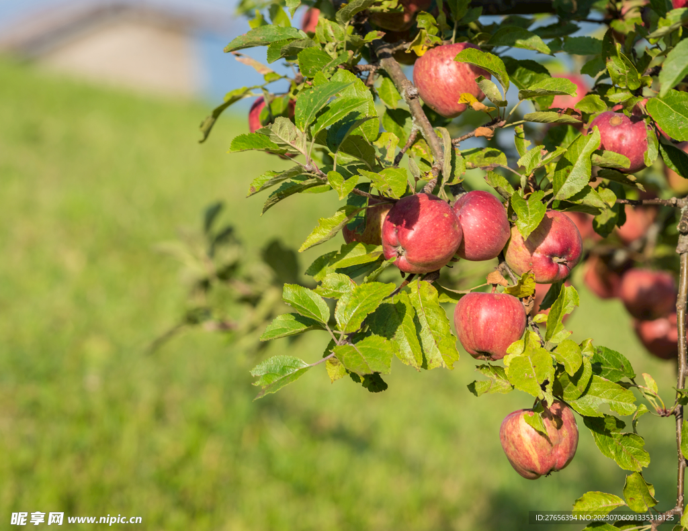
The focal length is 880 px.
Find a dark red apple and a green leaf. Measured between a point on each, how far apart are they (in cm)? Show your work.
Dark red apple: at (420, 233), depth ≈ 70.9 cm
Green leaf: at (433, 326), depth ≈ 74.0 cm
Gap in the image plane ≈ 7.9 cm
Depth gap = 74.0 - 70.9 = 3.1 cm
Total distance = √(gap in the image plane² + depth gap²) = √(7.9² + 3.1²) = 8.5 cm
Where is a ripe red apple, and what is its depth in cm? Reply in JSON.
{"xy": [447, 79], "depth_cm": 80.9}
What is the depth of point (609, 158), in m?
0.772
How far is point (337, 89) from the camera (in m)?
0.710
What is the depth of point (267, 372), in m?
0.722
